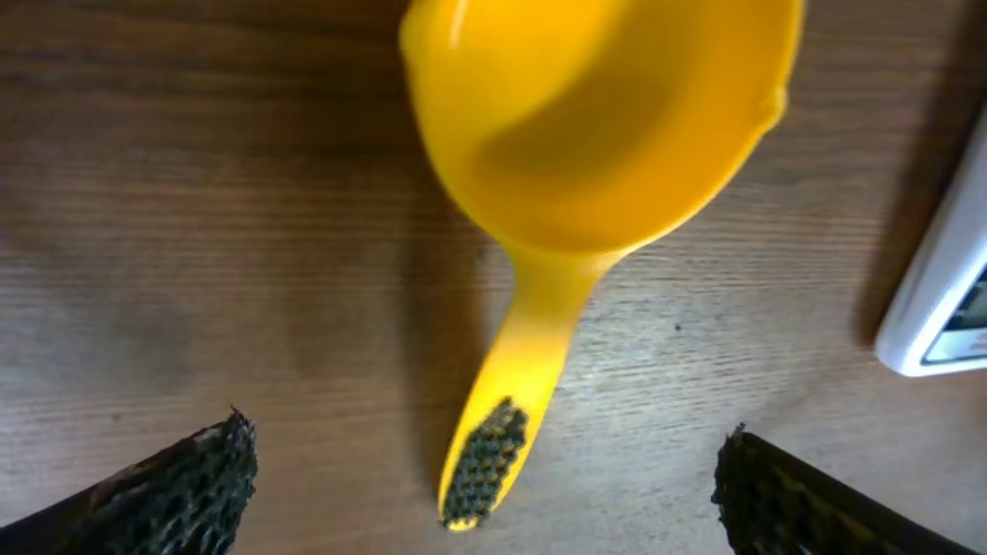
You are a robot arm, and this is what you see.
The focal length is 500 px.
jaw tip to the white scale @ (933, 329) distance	6.2 in
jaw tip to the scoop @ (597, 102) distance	2.9 in
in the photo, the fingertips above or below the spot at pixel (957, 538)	above
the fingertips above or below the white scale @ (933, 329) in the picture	below
